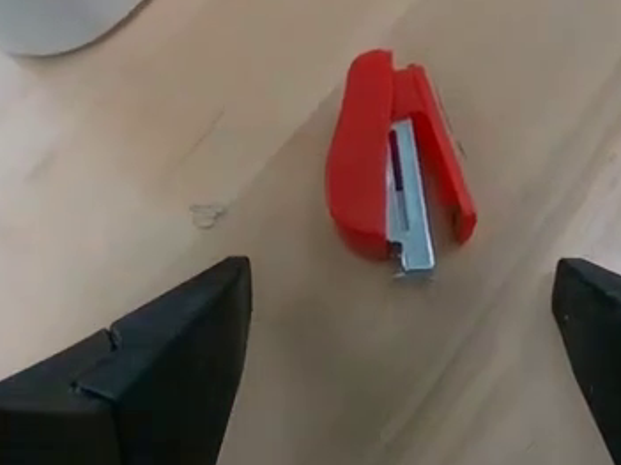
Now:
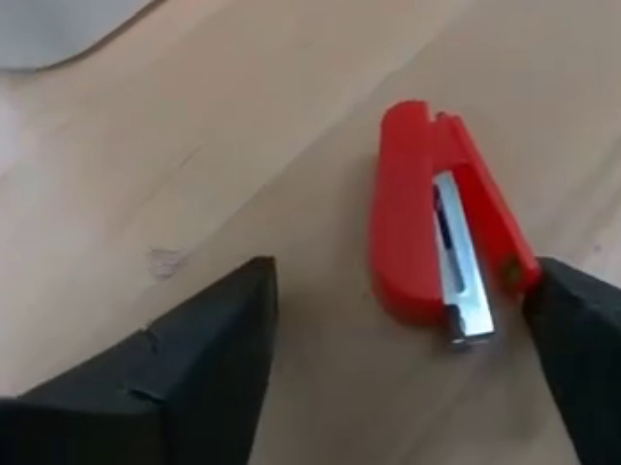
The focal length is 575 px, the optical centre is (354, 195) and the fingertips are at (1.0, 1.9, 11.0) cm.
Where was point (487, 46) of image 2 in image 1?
out of view
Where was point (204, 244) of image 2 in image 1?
[244, 193]
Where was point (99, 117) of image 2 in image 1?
[125, 93]
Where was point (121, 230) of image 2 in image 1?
[161, 193]
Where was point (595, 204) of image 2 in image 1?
[606, 119]
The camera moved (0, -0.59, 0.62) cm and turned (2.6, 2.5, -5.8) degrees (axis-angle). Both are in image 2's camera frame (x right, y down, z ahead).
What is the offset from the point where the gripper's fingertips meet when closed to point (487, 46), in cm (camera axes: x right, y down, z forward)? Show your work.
Match in image 1: out of view, so can't triangulate
Depth ≈ 10.8 cm
Right of the camera = (x − centre x) × depth / focal length = (487 − 354) × 10.8 / 575 = 2.5 cm
Down from the camera = (y − centre y) × depth / focal length = (46 − 195) × 10.8 / 575 = -2.8 cm
From the fingertips = (right, down, depth) − fingertips = (2.5, -2.8, 10.8) − (1.0, 1.9, 11.0) = (1.5, -4.7, -0.2) cm
Between the fingers? no
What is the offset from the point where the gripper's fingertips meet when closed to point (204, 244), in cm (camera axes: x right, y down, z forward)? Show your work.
Match in image 1: (244, 193)
Lens distortion: small
With the camera's turn undone = (244, 193) rotated by (-2.6, -2.5, 5.8) degrees = (217, 207)
Parallax in y = 207 − 244 = -37 px
Pixels from centre = 207 − 195 = 12 px
Depth = (focal length × move down − pixels from centre × move ahead) / parallax = (575 × (-0.59) − 12 × 0.62) / (-37) = (-339.25 − 7.44) / (-37) = -346.69 / (-37) = 9.4 cm
Right of the camera = (x − centre x) × depth / focal length = (204 − 354) × 9.4 / 575 = -2.5 cm
Down from the camera = (y − centre y) × depth / focal length = (244 − 195) × 9.4 / 575 = 0.8 cm
From the fingertips = (right, down, depth) − fingertips = (-2.5, 0.8, 9.4) − (1.0, 1.9, 11.0) = (-3.5, -1.1, -1.6) cm
Between the fingers? maybe
